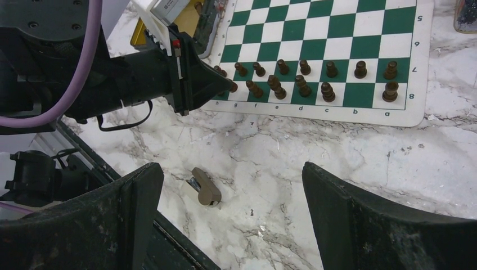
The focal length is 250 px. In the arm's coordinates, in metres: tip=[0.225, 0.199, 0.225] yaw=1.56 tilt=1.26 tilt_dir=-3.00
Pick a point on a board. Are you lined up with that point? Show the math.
Board: at (345, 32)
Where the gripper would land if lowered straight down: (302, 199)
Offset right in the picture ≈ 0.089 m
Offset up in the picture ≈ 0.238 m
Picture right, in the arm's axes = (cos(yaw), sin(yaw)) = (cos(1.56), sin(1.56)) = (0.011, 1.000)
Picture up, in the arm's axes = (-sin(yaw), cos(yaw)) = (-1.000, 0.011)
Move = offset right * picture right + offset up * picture up = 0.089 * (0.011, 1.000) + 0.238 * (-1.000, 0.011) = (-0.237, 0.092) m
Goal = tip + move = (0.225, 0.199) + (-0.237, 0.092) = (-0.012, 0.291) m
Length of the move = sqrt((-0.237)^2 + 0.092^2) = 0.254 m
Lined up (within 0.02 m)? 0.254 >= 0.02, so no
